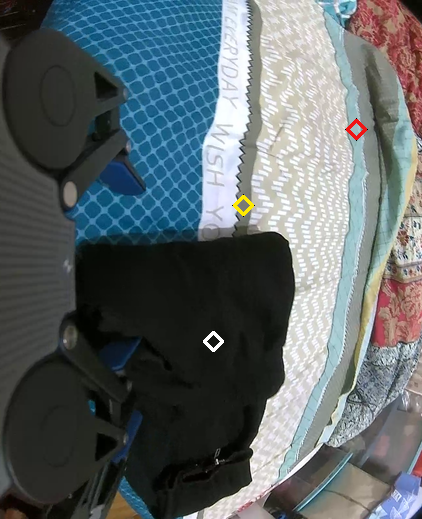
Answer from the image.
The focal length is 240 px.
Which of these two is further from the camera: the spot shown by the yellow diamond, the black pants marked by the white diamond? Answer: The spot shown by the yellow diamond
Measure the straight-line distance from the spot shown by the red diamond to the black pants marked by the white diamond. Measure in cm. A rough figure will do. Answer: About 50 centimeters
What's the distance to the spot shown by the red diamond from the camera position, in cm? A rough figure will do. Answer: About 36 centimeters
